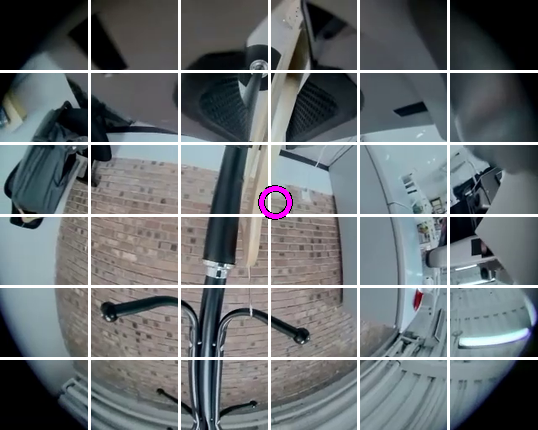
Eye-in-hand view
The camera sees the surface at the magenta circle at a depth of 103.8 cm.
